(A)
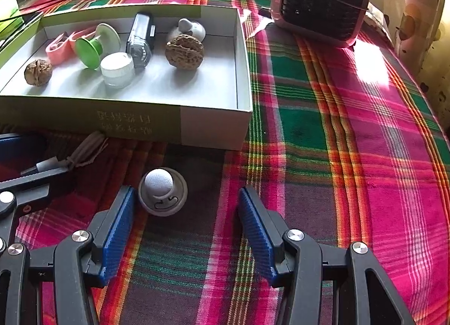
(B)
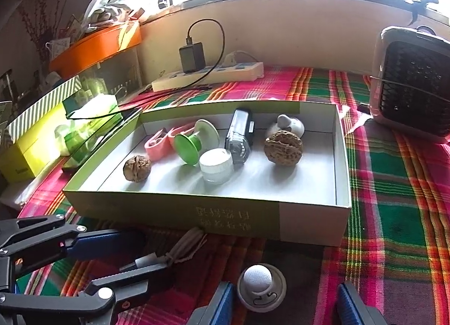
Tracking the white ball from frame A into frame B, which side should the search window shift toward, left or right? Right.
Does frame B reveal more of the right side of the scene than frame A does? No.
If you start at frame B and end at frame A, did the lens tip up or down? Down.
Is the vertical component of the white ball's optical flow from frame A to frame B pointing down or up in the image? Down.
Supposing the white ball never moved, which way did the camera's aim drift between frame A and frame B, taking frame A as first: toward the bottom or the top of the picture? The top.
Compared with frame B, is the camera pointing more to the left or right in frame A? Right.
